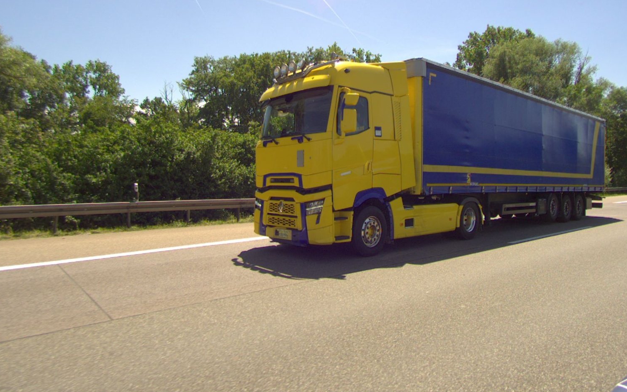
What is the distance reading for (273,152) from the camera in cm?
927

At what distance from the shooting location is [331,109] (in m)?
9.77

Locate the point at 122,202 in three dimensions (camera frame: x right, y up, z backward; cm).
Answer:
(-639, -19, -1366)

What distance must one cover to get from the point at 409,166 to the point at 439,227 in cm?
171

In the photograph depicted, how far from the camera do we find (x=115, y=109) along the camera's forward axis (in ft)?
236

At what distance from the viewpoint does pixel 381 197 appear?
30.0 feet

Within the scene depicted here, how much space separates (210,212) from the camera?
16477 mm

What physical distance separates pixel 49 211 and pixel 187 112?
217 ft

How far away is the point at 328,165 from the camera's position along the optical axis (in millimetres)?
7877

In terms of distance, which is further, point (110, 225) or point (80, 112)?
point (80, 112)

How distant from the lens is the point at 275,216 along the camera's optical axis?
922cm

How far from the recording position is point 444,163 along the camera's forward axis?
32.4 feet

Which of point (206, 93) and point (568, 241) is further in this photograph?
point (206, 93)

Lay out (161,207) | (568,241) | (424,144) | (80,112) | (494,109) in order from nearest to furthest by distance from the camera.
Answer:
(424,144), (568,241), (494,109), (161,207), (80,112)

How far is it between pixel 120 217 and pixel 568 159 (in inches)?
629

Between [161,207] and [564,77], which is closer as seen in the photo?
[161,207]

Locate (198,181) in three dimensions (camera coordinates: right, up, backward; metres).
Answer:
(-4.49, 0.56, -16.03)

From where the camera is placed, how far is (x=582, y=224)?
565 inches

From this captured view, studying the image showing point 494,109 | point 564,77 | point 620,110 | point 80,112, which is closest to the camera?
point 494,109

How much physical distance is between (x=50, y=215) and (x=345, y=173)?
28.2ft

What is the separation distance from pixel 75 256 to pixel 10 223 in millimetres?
5721

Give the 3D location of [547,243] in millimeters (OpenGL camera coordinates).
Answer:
(5464, -1071, -9997)

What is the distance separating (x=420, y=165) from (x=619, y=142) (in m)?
55.0
